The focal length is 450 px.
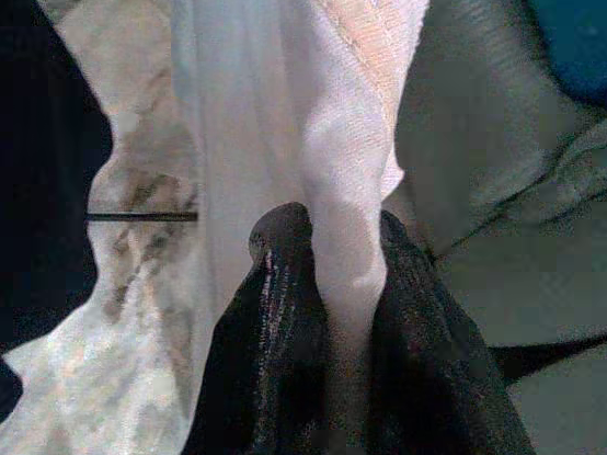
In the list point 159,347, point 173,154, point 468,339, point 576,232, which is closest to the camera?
point 468,339

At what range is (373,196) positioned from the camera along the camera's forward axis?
0.216 feet

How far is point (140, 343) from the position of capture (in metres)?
0.70

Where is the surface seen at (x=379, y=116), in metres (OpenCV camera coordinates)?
(0.012, -0.017, 0.068)

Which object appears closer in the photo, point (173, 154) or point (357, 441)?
point (357, 441)

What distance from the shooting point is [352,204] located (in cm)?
6.4

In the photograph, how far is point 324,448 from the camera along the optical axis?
0.219 feet

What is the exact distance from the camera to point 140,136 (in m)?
0.84

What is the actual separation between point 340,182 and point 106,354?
2.354 ft

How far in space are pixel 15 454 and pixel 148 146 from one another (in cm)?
52.8

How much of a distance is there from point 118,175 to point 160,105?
174 mm

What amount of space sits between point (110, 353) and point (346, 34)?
0.72m

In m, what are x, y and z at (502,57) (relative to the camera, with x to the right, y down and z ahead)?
(0.276, -0.236, 0.615)

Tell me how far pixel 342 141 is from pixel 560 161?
1.848 feet

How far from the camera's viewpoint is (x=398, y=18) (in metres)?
0.07

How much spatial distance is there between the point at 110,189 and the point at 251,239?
0.79 meters

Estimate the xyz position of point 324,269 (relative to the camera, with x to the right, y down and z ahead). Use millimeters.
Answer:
(3, 6, 65)

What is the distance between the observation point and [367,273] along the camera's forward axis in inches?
2.51

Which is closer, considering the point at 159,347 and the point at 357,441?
the point at 357,441

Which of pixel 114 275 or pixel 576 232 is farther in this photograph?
pixel 114 275

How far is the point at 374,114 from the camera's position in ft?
0.22

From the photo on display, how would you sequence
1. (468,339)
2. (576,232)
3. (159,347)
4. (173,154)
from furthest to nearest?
(173,154) > (159,347) > (576,232) > (468,339)

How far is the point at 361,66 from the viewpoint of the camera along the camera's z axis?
6.8cm
